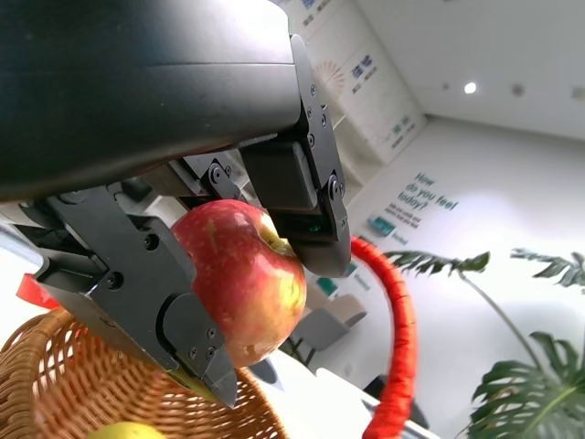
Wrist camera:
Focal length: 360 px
### Tell me how far into the scene point column 113, row 415 sits, measured from the camera. (in centimeters) Answer in a sentence.
Point column 113, row 415 has a depth from the camera of 22.2 centimeters.

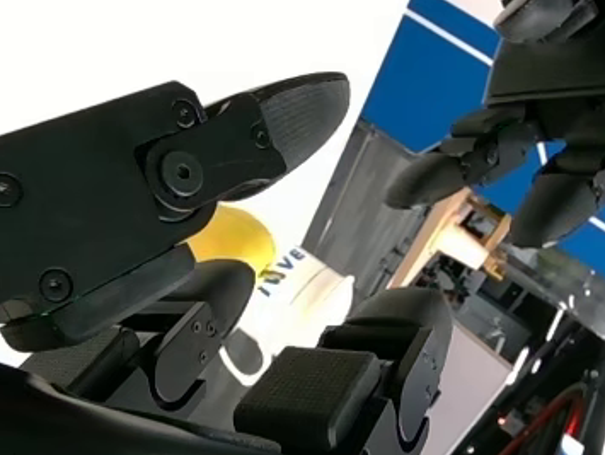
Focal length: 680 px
### Tell me how far into the scene point column 585, row 305 sits, measured from the camera. (in centimeters) Answer in a sentence.
Point column 585, row 305 has a depth from the camera of 164.0 centimeters.

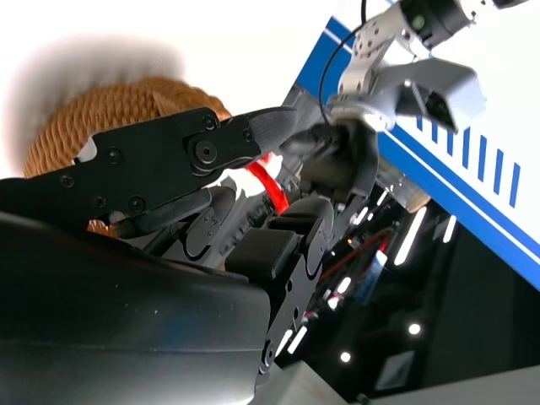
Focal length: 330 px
### Tell me how far into the scene point column 526, row 288 sits, measured from the camera. (in centimeters) Answer in a sentence.
Point column 526, row 288 has a depth from the camera of 279.2 centimeters.

